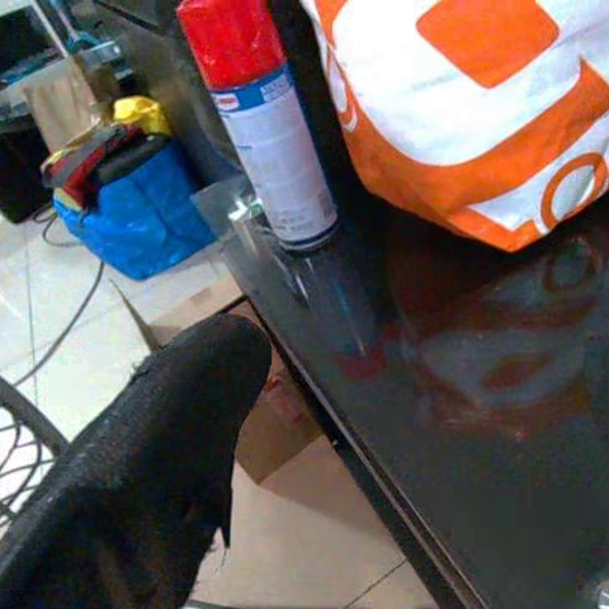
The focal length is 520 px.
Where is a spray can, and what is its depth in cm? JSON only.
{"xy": [234, 37], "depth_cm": 32.4}
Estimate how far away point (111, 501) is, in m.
0.058
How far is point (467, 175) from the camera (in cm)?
32.1
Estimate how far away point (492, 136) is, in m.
0.304
